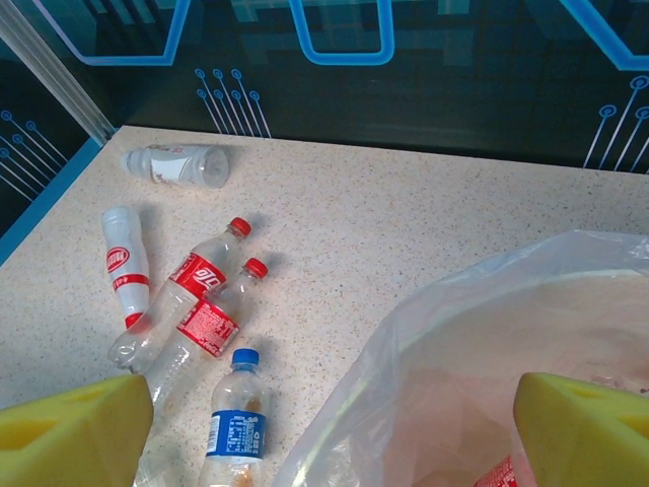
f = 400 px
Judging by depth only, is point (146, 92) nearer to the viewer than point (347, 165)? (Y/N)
N

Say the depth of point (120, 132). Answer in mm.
Roughly 836 mm from the viewpoint.

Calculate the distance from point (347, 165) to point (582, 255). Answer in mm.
Looks like 508 mm.

